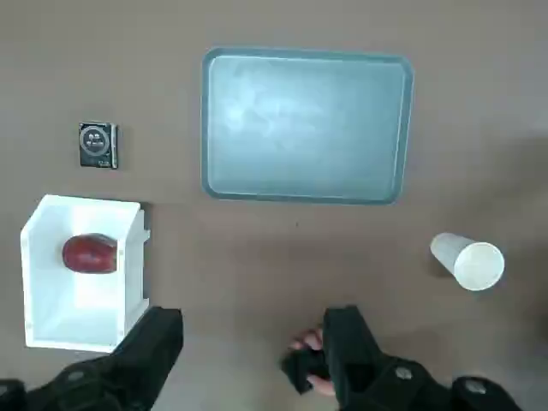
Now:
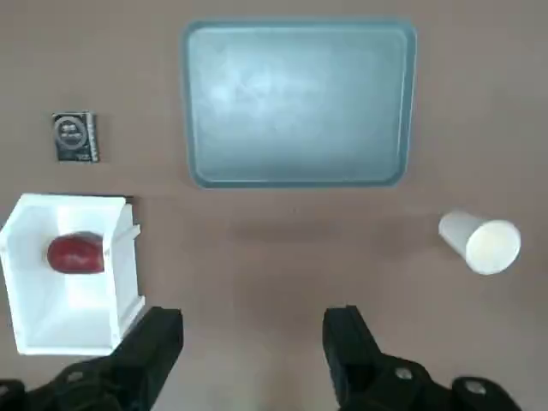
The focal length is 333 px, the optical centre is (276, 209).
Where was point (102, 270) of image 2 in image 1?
[114, 269]
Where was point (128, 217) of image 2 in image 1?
[141, 222]
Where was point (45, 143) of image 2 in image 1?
[70, 149]
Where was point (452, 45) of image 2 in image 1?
[445, 83]
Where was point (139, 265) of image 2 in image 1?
[146, 269]
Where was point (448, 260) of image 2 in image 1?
[438, 279]
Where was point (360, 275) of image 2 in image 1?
[354, 289]
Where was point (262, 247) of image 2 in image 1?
[264, 257]
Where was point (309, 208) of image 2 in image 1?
[310, 223]
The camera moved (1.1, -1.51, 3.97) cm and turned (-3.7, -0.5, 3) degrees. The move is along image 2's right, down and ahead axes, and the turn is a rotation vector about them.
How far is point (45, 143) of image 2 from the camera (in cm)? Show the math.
Match in image 1: (70, 149)
Lens distortion: small
With the camera's turn undone = (70, 149) rotated by (3.7, 0.5, -3) degrees = (68, 138)
Shift in x = 68 - 45 = 23 px
Pixels from centre = 68 - 276 = -208 px
Depth = (focal length × move right - pixels from centre × move ahead) / shift = (333 × 1.1 - (-208) × 3.97) / 23 = (366.3 - (-825.76)) / 23 = 1192.06 / 23 = 51.8 cm
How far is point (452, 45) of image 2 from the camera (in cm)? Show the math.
Match in image 1: (445, 83)
Lens distortion: small
With the camera's turn undone = (445, 83) rotated by (3.7, 0.5, -3) degrees = (446, 48)
Shift in x = 446 - 452 = -6 px, too small to triangulate
Estimated depth ≈ 49.9 cm
